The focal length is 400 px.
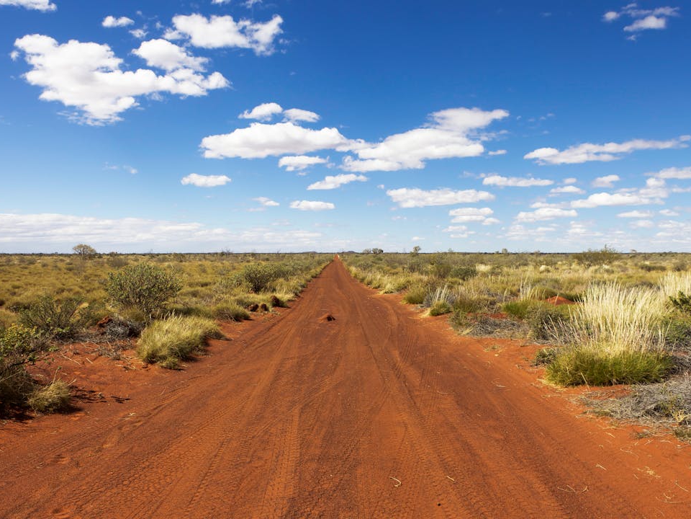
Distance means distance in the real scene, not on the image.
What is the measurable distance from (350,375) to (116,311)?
7.51 m

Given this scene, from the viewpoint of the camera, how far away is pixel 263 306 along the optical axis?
54.7ft

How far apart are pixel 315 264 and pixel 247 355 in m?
53.8

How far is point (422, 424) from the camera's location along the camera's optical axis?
214 inches

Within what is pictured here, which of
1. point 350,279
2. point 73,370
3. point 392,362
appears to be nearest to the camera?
point 73,370

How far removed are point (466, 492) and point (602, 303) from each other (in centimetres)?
608

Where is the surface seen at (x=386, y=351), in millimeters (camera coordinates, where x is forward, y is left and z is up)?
(9793, -992, -2274)

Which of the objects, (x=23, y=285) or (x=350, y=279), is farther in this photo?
(x=350, y=279)

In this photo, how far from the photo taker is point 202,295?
58.1 feet

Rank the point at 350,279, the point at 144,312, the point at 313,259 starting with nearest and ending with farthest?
the point at 144,312
the point at 350,279
the point at 313,259

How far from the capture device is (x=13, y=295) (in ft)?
65.6

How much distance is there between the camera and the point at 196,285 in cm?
2510

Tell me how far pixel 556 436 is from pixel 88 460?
557cm

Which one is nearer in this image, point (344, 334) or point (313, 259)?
point (344, 334)

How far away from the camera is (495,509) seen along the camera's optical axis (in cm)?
356

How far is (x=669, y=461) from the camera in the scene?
4298 mm

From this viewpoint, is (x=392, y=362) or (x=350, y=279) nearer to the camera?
(x=392, y=362)

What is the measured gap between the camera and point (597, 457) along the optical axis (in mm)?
4548

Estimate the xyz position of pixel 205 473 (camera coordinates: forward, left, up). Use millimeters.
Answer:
(4058, 1454, -2214)

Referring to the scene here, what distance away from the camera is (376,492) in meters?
3.79

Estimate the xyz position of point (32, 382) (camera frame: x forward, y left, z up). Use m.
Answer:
(5.99, 4.84, -1.90)

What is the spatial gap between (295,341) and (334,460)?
6669 mm

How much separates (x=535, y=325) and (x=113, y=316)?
1081cm
